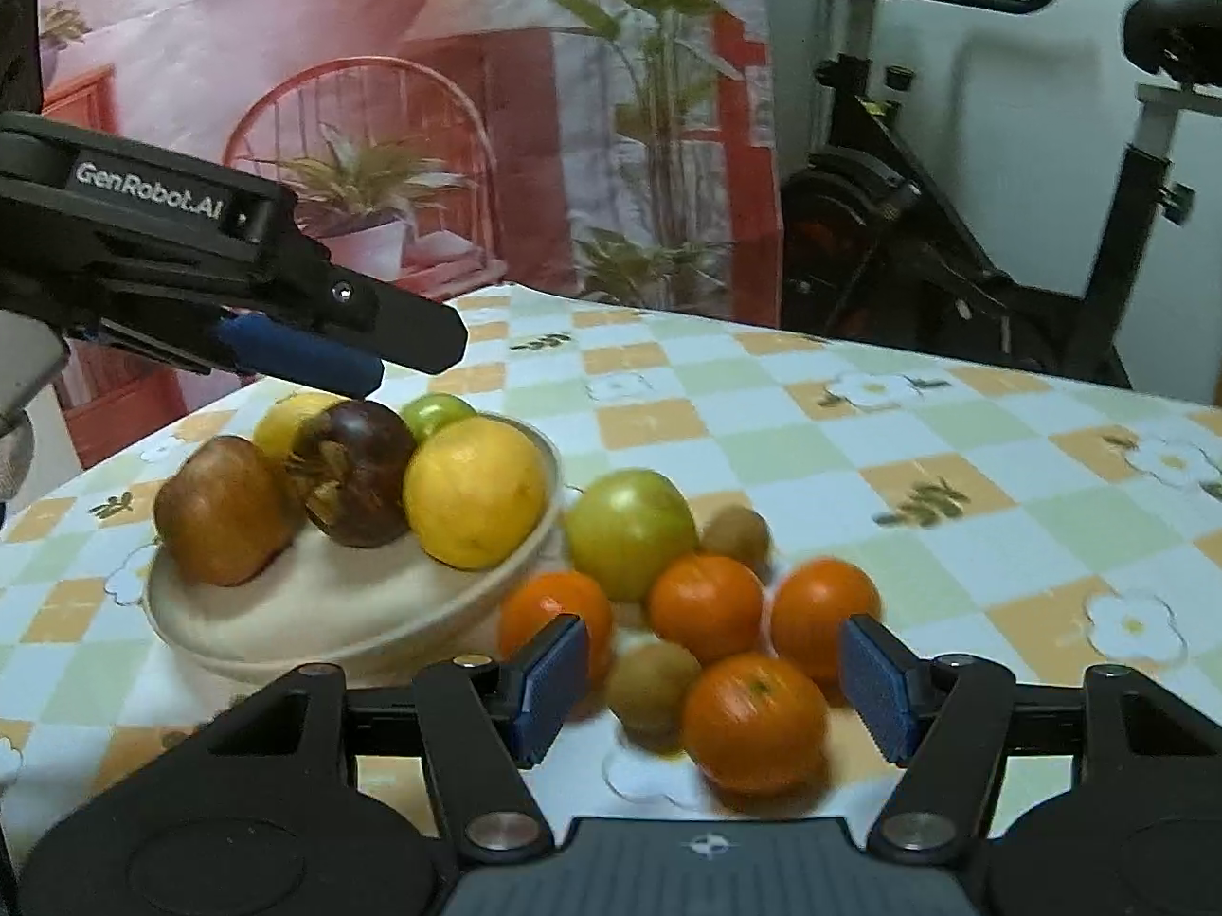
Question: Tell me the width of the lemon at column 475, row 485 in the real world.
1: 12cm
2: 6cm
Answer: 2: 6cm

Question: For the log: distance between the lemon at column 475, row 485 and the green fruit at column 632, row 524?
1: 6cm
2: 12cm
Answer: 1: 6cm

